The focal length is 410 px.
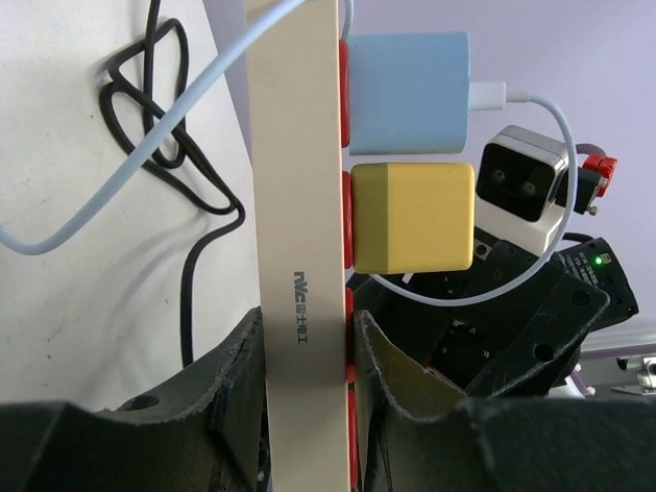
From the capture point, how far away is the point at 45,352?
201mm

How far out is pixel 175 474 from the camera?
0.052m

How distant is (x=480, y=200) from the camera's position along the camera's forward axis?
242 mm

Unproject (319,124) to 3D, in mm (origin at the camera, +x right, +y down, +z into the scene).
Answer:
(-3, -37, 124)

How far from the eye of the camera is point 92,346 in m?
0.232

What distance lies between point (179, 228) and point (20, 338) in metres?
0.172

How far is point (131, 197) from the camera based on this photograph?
0.948 feet

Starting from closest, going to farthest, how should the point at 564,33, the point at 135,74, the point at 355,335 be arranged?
the point at 355,335
the point at 135,74
the point at 564,33

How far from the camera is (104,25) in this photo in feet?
0.936

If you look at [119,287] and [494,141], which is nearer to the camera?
[494,141]

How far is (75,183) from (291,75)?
0.179m

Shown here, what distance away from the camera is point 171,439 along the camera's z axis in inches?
1.72

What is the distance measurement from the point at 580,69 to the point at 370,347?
618 millimetres

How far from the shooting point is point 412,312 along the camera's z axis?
0.235 m

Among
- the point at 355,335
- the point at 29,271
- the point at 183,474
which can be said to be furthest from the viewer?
the point at 29,271

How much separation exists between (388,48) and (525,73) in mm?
518

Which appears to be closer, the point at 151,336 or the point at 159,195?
the point at 151,336

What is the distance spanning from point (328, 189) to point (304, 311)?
0.131 ft

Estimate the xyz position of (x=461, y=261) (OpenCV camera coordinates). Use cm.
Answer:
(4.6, 0.5, 14.0)

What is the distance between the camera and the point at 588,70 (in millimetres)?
546

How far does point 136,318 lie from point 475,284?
218 mm

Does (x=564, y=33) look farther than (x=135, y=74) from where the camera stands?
Yes

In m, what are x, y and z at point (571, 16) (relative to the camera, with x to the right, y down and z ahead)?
(0.315, -0.298, 0.515)
